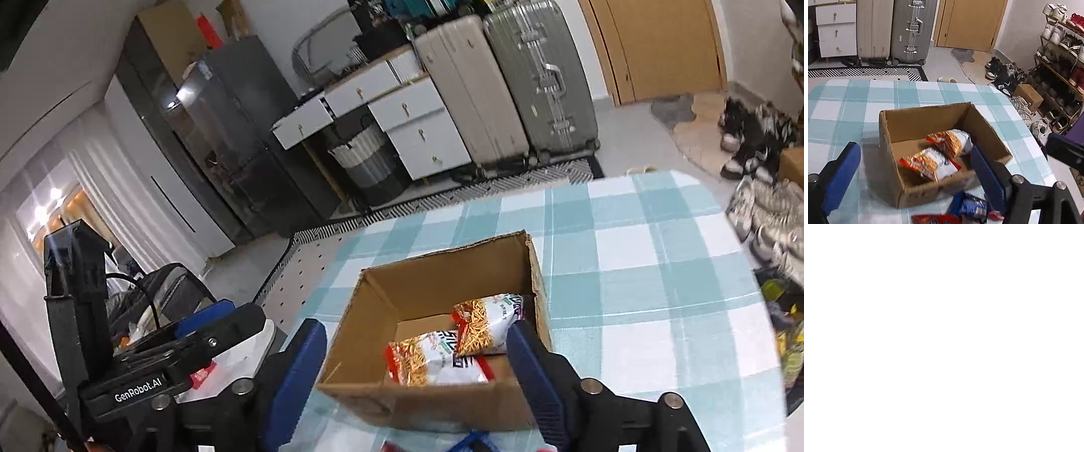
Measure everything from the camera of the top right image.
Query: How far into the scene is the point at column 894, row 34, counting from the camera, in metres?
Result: 1.421 metres.
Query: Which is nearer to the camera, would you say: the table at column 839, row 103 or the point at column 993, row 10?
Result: The table at column 839, row 103.
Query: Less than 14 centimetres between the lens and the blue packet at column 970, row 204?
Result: No.
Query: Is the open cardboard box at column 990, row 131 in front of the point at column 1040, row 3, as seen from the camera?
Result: Yes.
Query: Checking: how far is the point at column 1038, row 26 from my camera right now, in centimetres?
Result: 184.7 centimetres.
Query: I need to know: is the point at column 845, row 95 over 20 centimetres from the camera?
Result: Yes.
